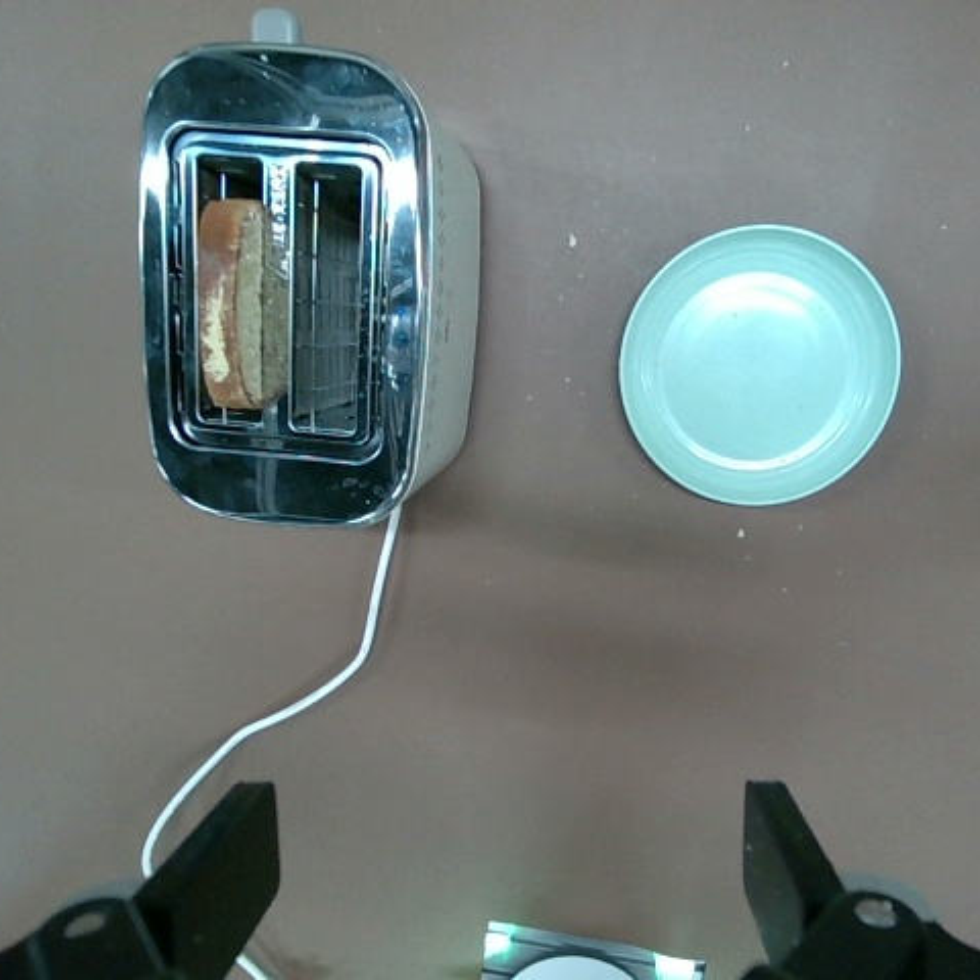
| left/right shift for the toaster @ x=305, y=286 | 133 mm to the left |
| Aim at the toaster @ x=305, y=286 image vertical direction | up |
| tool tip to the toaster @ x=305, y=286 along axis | 284 mm |
